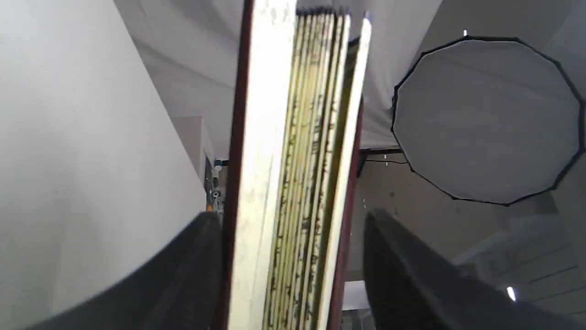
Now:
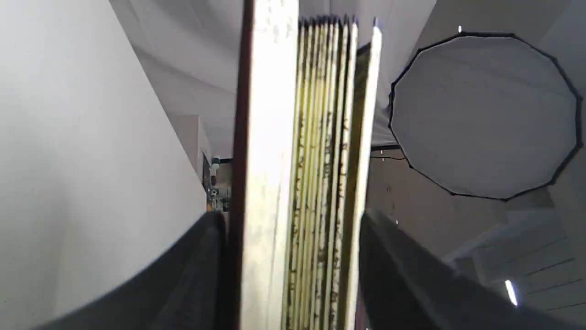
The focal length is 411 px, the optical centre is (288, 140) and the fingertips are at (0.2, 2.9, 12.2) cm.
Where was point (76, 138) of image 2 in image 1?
[79, 133]
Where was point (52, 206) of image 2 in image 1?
[55, 200]
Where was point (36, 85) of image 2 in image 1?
[39, 80]
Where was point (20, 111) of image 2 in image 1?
[23, 105]
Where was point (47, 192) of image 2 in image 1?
[50, 186]
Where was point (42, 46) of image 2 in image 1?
[43, 44]
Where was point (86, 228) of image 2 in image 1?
[87, 223]
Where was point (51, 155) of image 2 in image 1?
[54, 149]
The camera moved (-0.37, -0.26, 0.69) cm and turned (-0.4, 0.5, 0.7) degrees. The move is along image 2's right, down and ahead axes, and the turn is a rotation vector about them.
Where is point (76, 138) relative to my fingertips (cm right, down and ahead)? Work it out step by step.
In image 1: (79, 133)
Lens distortion: small
With the camera's turn undone = (79, 133) rotated by (0.4, -0.5, -0.7) degrees = (74, 133)
Parallax in y = 133 - 138 = -5 px, too small to triangulate
Depth by eye ≈ 28.2 cm
Right of the camera ≈ -14.4 cm
Down from the camera ≈ -0.2 cm
From the fingertips = (right, down, depth) - fingertips = (-14.4, -0.2, 28.2) - (0.2, 2.9, 12.2) = (-14.6, -3.1, 16.0) cm
Would closing now pinch that exact spot? no
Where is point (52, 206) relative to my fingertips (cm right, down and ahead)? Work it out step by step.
In image 1: (55, 200)
Lens distortion: small
With the camera's turn undone = (55, 200) rotated by (0.4, -0.5, -0.7) degrees = (51, 200)
Parallax in y = 200 - 206 = -6 px, too small to triangulate
Depth by eye ≈ 24.6 cm
Right of the camera ≈ -13.9 cm
Down from the camera ≈ 3.9 cm
From the fingertips = (right, down, depth) - fingertips = (-13.9, 3.9, 24.6) - (0.2, 2.9, 12.2) = (-14.1, 1.0, 12.4) cm
Would closing now pinch that exact spot? no
